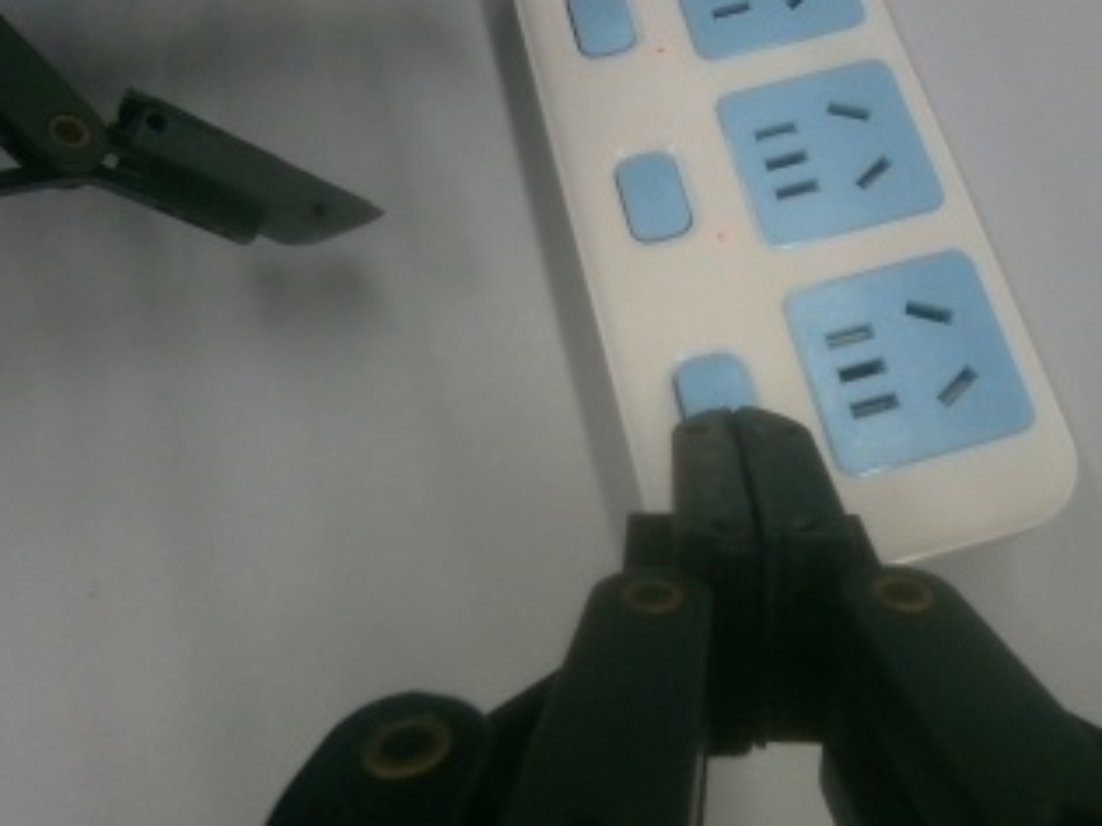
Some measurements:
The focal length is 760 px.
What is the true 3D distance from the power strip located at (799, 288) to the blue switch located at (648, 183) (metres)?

Approx. 0.034 metres

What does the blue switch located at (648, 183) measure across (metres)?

Approx. 0.012 metres

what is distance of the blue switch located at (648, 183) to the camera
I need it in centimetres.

Approx. 14.0 centimetres

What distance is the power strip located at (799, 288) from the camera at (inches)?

Approx. 5.2 inches

